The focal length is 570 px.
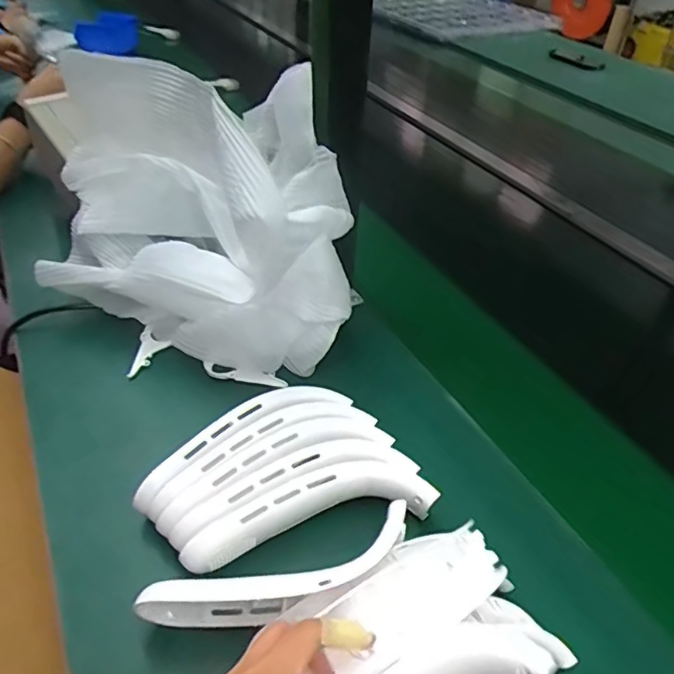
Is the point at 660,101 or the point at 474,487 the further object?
the point at 660,101

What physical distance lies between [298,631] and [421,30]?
5.477 feet

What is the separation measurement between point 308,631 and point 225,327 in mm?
344

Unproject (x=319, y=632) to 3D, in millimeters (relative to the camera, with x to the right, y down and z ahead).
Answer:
(-10, 165, 316)

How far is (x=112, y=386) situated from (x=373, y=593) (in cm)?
37.5

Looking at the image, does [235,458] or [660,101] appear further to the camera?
[660,101]

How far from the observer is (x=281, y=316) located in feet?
1.880

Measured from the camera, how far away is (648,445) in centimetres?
101.5

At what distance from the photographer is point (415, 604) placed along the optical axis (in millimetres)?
362

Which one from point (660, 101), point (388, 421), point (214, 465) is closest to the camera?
point (214, 465)

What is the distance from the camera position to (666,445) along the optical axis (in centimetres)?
100.8

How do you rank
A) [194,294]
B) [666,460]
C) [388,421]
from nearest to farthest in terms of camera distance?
[388,421] → [194,294] → [666,460]

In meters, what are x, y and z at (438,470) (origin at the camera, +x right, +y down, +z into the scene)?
(0.087, 0.116, 0.489)

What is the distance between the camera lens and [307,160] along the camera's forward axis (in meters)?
0.582

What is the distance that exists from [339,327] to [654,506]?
34.4 centimetres

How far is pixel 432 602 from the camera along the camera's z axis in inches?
14.36

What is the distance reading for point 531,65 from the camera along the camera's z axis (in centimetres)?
162.7

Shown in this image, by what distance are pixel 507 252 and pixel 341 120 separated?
40.9 centimetres

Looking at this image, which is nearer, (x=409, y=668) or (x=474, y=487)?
(x=409, y=668)

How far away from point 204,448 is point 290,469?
0.251 feet

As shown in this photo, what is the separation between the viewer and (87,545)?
51.6cm

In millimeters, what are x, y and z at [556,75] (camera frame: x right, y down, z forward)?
(636, -757, 1640)

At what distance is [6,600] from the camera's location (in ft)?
1.498
